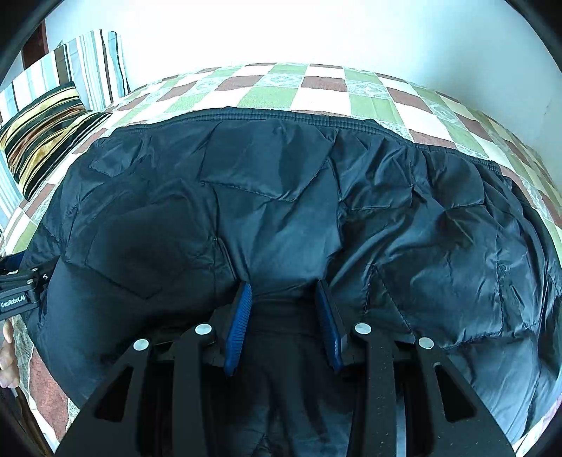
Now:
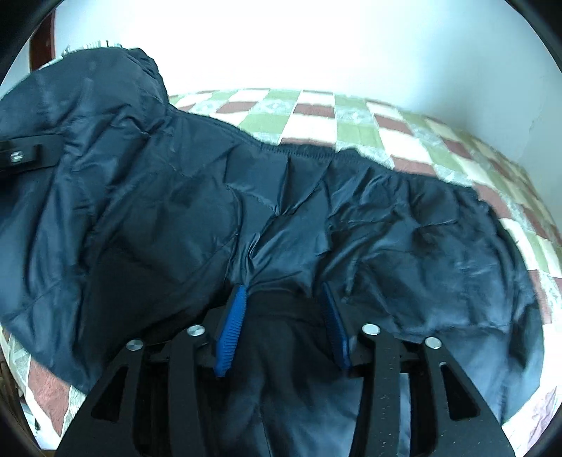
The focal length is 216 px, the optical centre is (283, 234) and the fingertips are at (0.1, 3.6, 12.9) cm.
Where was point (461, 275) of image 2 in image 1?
[495, 271]
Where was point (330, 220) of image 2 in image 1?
[340, 207]
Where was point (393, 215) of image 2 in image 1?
[414, 197]
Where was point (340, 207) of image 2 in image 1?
[351, 189]
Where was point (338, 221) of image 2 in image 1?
[350, 208]
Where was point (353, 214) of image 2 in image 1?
[367, 198]
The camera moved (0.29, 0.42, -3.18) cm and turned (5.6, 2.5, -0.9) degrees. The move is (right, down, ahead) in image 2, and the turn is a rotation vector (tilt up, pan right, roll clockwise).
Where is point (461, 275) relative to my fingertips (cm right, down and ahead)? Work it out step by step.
Match in image 1: (495, 271)
Lens distortion: too large to triangulate
Depth by eye ≈ 9.6 cm
Right of the camera ≈ 10.8 cm
Down from the camera ≈ 2.5 cm
Offset = (right, down, depth) - fingertips = (10.8, 2.5, 9.6) - (0.1, 3.6, 12.9) = (10.7, -1.1, -3.3) cm
Between the fingers? no
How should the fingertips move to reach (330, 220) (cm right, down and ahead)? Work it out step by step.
Match in image 1: (340, 207)
Lens distortion: too large to triangulate
Depth by eye ≈ 15.0 cm
Right of the camera = (x - centre x) · depth / focal length = (330 - 283) · 15.0 / 216 = 3.3 cm
Down from the camera = (y - centre y) · depth / focal length = (220 - 234) · 15.0 / 216 = -1.0 cm
Offset = (right, down, depth) - fingertips = (3.3, -1.0, 15.0) - (0.1, 3.6, 12.9) = (3.2, -4.6, 2.1) cm
Between the fingers? no
